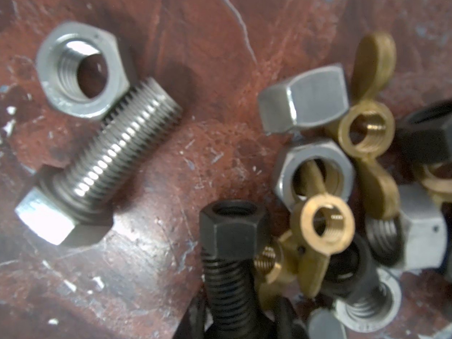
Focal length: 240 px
Prompt: What would the silver nut at (x=304, y=101) measure tip to tip (inches)?
Response: about 0.9in

